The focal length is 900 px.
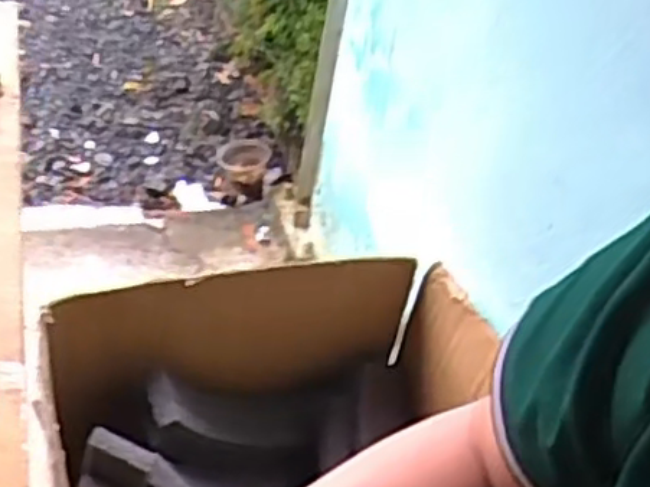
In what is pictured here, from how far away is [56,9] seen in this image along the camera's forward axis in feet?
8.803

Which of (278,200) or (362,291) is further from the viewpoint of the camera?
(278,200)

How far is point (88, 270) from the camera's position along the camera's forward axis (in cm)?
166.8

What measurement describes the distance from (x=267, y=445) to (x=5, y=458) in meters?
0.619

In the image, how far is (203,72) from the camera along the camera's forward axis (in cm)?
252.9

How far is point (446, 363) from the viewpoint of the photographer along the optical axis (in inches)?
43.89

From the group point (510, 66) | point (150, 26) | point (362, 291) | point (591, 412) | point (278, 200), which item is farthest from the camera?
point (150, 26)

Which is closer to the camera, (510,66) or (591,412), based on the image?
(591,412)

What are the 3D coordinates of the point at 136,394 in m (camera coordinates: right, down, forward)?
(-0.216, 0.172, 1.018)

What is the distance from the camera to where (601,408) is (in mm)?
320

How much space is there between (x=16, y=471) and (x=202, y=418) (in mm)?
574

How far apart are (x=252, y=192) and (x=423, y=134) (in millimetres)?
804

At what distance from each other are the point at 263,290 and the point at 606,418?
813 mm

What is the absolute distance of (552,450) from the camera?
13.53 inches

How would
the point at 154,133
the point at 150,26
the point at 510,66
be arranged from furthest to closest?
the point at 150,26 > the point at 154,133 > the point at 510,66

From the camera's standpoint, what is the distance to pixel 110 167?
2130 millimetres

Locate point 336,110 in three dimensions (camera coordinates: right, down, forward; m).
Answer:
(0.018, -0.232, 1.584)

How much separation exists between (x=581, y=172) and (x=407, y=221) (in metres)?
0.333

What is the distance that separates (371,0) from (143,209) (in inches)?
32.77

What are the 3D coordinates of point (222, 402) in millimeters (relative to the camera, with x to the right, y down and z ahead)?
(-127, 196, 1114)

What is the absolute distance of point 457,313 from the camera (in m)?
1.104

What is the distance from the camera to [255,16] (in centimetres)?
210.6

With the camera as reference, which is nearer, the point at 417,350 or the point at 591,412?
the point at 591,412
